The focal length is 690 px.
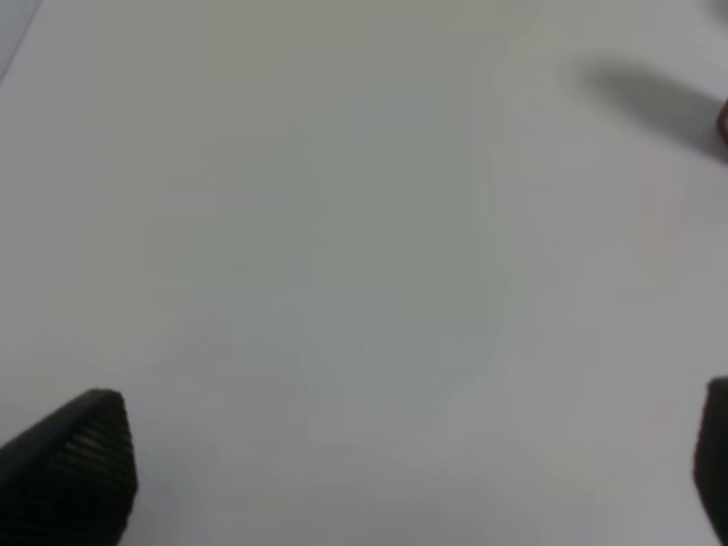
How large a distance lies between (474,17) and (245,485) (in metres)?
0.431

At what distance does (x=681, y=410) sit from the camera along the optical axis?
365mm

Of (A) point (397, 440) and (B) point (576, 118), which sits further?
(B) point (576, 118)

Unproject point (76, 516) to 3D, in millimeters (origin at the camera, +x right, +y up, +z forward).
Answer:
(-44, -36, 105)

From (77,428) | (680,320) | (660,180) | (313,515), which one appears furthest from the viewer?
(660,180)

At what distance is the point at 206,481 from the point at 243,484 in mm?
18

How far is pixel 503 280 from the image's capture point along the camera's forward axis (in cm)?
41.4

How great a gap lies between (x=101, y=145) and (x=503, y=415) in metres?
0.320

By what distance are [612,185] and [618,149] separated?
0.123 ft

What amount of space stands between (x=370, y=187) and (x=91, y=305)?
0.612ft

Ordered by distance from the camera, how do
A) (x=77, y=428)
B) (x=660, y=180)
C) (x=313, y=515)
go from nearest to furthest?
(x=77, y=428)
(x=313, y=515)
(x=660, y=180)

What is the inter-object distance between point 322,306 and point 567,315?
0.464 feet

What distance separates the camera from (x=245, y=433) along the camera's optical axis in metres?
0.348

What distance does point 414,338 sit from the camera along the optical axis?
0.386 m

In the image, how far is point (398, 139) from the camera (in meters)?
0.489

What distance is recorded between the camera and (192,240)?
1.394ft

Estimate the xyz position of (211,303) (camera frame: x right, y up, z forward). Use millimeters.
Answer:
(-92, -15, 396)

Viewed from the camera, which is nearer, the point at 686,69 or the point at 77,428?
the point at 77,428

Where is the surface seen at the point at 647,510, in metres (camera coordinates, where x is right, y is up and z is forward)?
(0.132, -0.111, 0.331)

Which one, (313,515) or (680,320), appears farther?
(680,320)

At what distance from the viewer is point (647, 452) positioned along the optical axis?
0.350 meters

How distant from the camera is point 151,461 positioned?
338mm

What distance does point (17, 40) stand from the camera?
0.530 meters
